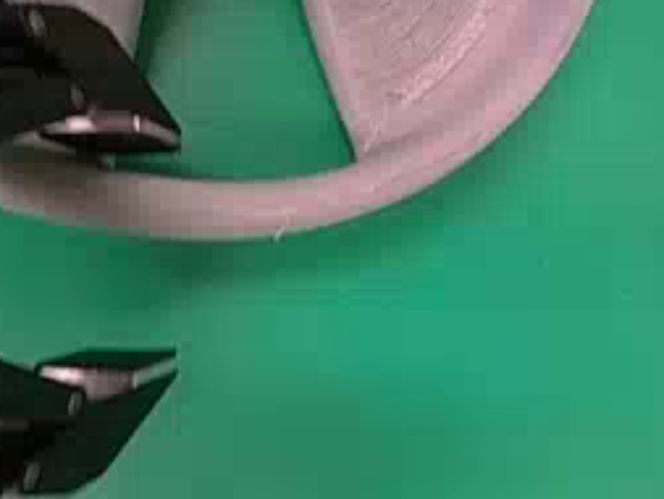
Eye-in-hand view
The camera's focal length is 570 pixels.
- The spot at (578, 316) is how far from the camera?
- The camera is 273 millimeters from the spot at (578, 316).
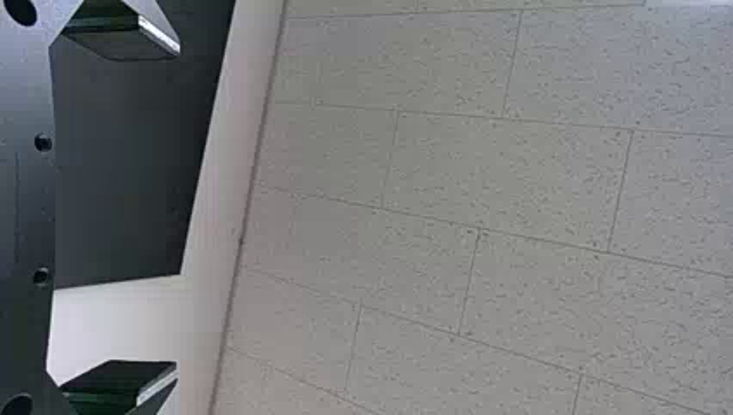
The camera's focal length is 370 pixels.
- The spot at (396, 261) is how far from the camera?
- The camera is 1083 millimeters from the spot at (396, 261).
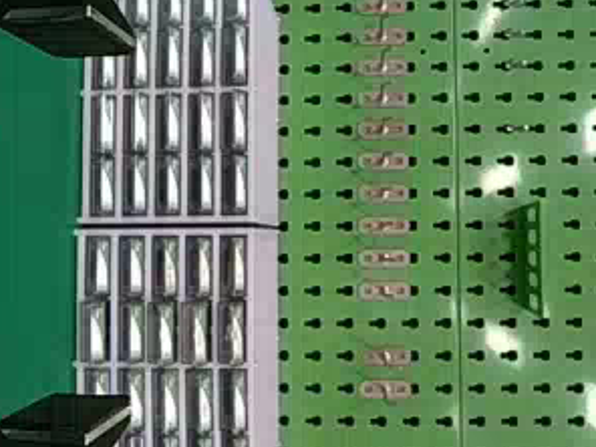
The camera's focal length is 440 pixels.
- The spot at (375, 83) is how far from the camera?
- The camera is 672 millimeters from the spot at (375, 83).
